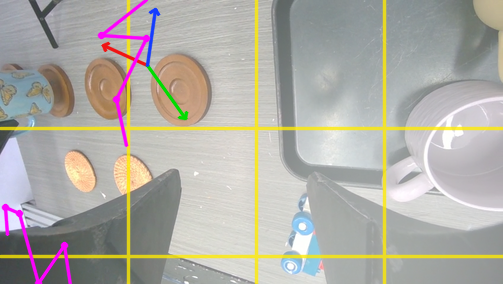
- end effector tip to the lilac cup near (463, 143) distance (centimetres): 25.5
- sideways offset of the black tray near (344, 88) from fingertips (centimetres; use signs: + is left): -11.6
